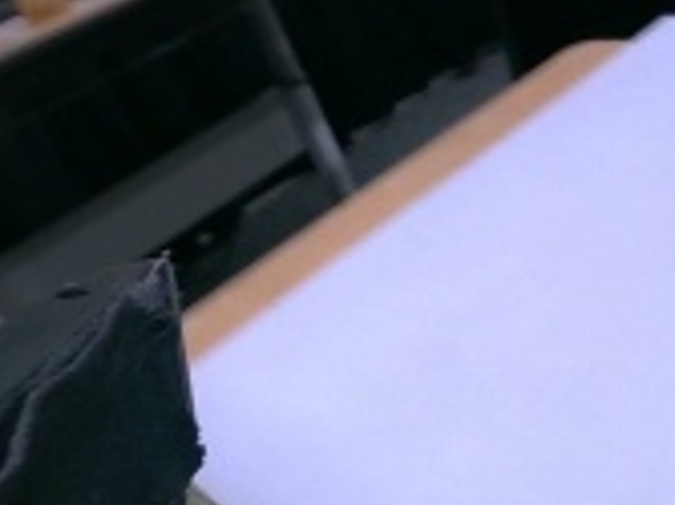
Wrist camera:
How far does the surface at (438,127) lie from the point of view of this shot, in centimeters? 238.4 cm
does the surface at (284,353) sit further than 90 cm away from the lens no
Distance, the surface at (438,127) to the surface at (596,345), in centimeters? 206.0 cm
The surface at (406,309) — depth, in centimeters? 45.6 cm
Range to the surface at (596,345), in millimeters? 365 mm
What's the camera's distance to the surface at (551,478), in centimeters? 30.9 cm
